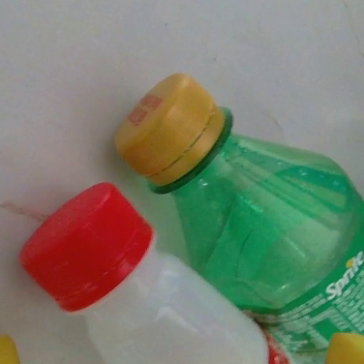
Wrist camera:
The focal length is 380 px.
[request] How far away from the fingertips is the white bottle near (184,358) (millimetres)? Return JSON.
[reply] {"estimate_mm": 4}
